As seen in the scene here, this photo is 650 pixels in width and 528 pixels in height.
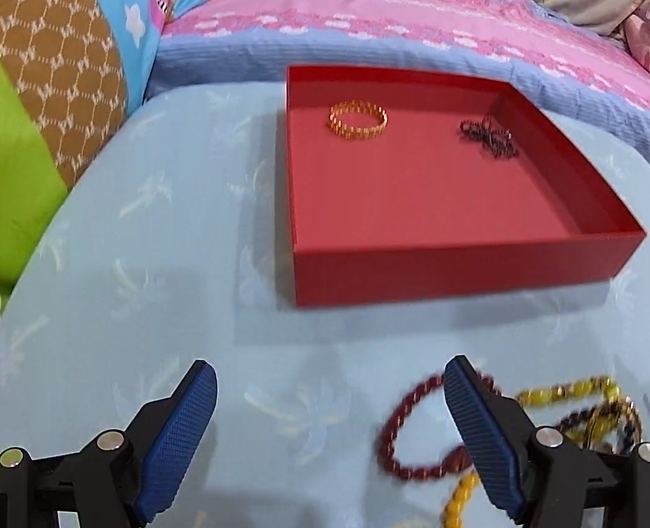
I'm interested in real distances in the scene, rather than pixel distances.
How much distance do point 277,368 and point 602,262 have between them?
0.715ft

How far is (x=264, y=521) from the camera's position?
0.452ft

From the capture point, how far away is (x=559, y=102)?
42.8 centimetres

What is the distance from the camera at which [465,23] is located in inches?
22.59

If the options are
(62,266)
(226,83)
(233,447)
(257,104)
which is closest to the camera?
(233,447)

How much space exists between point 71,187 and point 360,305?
0.904ft

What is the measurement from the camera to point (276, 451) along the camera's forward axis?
0.160 metres

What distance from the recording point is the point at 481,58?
0.431m

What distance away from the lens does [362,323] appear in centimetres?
20.6

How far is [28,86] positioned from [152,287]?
0.210 m

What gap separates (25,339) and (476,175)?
14.25 inches

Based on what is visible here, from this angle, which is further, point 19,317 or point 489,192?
point 489,192

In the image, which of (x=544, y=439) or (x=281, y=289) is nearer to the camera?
(x=544, y=439)

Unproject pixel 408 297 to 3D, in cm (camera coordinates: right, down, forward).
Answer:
(4.7, 1.9, 21.0)

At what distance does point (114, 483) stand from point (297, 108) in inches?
14.02

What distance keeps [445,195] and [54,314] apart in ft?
0.957

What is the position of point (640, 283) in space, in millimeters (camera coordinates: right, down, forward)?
(257, 16, 230)

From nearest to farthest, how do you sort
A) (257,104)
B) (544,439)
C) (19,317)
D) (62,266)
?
(544,439), (19,317), (62,266), (257,104)

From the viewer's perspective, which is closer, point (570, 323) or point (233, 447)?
point (233, 447)

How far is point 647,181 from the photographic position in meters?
0.334

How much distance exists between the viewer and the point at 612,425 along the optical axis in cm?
15.8

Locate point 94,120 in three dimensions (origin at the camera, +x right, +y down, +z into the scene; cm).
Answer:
(-22.2, -13.7, 29.8)

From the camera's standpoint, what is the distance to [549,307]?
215mm
